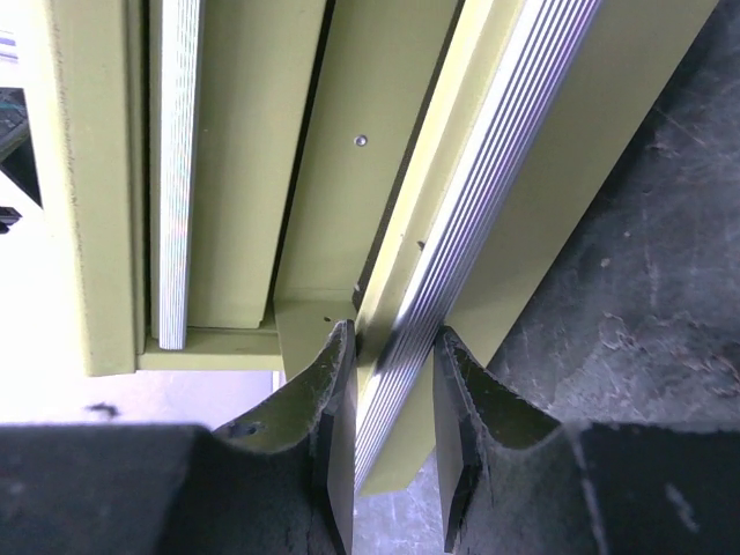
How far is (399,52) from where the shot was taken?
0.223 meters

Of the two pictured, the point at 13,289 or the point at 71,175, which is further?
the point at 13,289

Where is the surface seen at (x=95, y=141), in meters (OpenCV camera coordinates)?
(-0.108, -0.054, 0.204)

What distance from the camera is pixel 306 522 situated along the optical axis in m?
0.063

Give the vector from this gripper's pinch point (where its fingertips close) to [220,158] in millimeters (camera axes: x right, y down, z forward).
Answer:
(-76, -70, 80)

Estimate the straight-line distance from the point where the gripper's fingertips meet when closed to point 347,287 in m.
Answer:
0.162

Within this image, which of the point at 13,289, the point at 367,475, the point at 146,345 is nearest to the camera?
the point at 367,475

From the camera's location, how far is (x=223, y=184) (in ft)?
0.782

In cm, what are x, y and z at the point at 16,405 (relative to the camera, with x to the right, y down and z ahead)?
(-47.0, 17.1, 69.6)

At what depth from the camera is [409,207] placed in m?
0.117

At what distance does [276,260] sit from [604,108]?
0.212 metres

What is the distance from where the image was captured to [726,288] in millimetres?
115

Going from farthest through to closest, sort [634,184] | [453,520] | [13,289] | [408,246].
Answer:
1. [13,289]
2. [634,184]
3. [408,246]
4. [453,520]

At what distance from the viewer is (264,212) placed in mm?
252

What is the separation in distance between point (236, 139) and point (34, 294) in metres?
0.650

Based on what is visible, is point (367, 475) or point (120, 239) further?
point (120, 239)

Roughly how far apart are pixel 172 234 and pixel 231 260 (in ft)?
0.119

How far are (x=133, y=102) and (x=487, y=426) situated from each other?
7.50 inches

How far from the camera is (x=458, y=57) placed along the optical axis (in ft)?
0.323

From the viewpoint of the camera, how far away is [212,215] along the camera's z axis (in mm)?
250

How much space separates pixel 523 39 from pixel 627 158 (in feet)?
0.246

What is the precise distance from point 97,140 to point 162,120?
0.084 ft

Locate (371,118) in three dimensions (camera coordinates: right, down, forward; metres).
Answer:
(0.001, -0.077, 0.242)

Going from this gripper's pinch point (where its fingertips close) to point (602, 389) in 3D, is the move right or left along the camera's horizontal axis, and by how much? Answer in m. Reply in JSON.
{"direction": "right", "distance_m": 0.064}

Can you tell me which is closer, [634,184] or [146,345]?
[634,184]

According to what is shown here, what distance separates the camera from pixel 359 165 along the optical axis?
0.848ft

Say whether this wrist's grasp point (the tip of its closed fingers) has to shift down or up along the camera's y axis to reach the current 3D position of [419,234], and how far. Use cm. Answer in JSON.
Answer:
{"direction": "up", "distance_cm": 2.8}
